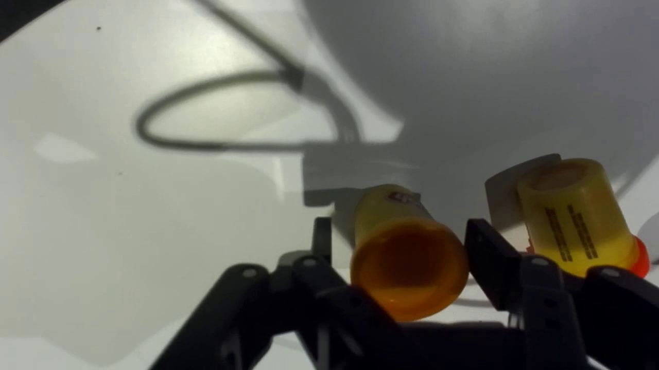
Q: How much distance separates the camera from pixel (575, 240)? No need to be exact. Tell me briefly.
A: 17 cm, roughly.
Q: Give the depth of pixel (13, 343) relative to the camera. No need to be exact. Tell me briefly.
A: Approximately 24 cm.
Q: Guess how far pixel (201, 197) is from the lens. No need to be exact. Tell me briefly.
A: Somewhere near 20 cm.
Q: I'd like the distance from the camera to pixel (364, 61). No need to be exact. Tell me briefly.
A: Maybe 18 cm.
Q: Where along the depth axis is pixel (271, 148), counting from the camera? No need to be exact. Tell me briefly.
A: Close to 19 cm.
Q: What depth would a depth sensor at the camera report for pixel (308, 91)? No need to be exact. Tell me briefly.
A: 18 cm from the camera.
Q: How far do you reckon pixel (364, 61) is from pixel (271, 148)? No need to be exact. Tell me briefly.
A: Approximately 6 cm.
